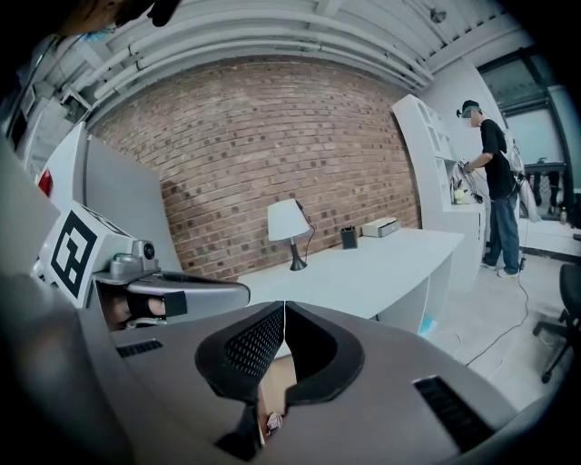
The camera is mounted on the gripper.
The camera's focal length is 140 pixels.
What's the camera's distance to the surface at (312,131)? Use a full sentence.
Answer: The surface at (312,131) sits 82.3 centimetres from the camera.
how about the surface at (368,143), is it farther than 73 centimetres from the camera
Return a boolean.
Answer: True
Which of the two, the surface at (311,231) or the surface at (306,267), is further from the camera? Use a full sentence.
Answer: Out of the surface at (311,231) and the surface at (306,267), the one further from the camera is the surface at (311,231).
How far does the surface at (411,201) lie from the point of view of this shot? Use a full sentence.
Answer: Looking through the camera, the surface at (411,201) is about 110.0 centimetres away.
